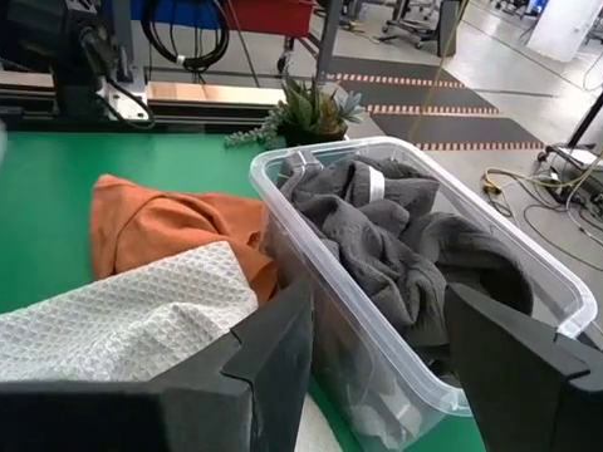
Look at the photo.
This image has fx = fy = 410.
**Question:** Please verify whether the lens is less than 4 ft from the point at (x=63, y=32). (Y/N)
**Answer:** Y

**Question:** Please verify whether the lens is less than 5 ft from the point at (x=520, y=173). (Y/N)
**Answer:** N

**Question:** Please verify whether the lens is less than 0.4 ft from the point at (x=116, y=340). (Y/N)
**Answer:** N

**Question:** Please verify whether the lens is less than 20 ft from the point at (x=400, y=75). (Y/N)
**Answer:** Y

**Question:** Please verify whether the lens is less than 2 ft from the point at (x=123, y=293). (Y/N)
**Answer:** Y

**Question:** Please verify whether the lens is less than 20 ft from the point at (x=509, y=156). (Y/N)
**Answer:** Y

